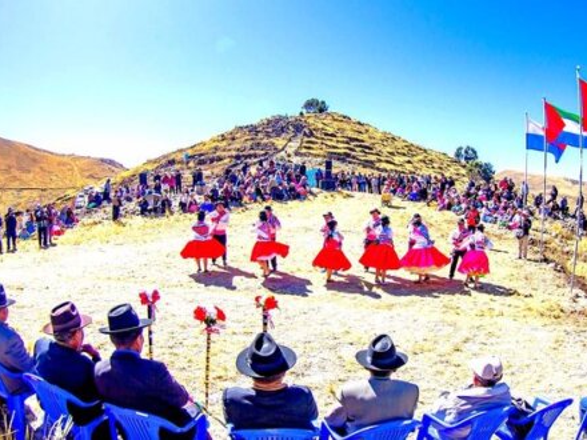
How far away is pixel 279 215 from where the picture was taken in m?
24.8

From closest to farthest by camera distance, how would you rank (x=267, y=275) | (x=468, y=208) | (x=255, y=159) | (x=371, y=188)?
1. (x=267, y=275)
2. (x=468, y=208)
3. (x=371, y=188)
4. (x=255, y=159)

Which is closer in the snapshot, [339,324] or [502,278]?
[339,324]

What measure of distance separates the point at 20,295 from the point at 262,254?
5418 mm

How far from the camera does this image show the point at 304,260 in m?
16.1

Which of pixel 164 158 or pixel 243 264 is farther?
pixel 164 158

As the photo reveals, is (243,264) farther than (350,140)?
No

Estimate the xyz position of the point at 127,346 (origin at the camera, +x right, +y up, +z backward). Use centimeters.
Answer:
(-127, -97, -408)

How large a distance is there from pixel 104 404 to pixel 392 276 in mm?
11221

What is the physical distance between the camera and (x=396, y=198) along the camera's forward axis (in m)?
32.0

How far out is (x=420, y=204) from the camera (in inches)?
1155

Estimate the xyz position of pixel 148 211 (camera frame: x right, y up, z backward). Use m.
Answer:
(-6.86, 0.42, -25.27)

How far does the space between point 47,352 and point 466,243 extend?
36.9 ft

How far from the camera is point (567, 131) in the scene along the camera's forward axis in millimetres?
13345

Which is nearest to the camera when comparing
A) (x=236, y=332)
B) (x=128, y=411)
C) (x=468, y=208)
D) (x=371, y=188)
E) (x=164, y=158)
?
(x=128, y=411)

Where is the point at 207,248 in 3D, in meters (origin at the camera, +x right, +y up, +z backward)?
(-2.25, -0.75, -13.83)

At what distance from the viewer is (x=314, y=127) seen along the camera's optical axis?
7110cm

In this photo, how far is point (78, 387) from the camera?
4110 mm

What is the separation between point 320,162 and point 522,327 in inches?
1571

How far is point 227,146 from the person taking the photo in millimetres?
61409

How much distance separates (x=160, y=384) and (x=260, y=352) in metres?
0.76

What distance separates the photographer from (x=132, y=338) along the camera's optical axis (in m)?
4.07

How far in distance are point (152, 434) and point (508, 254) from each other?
55.6 feet
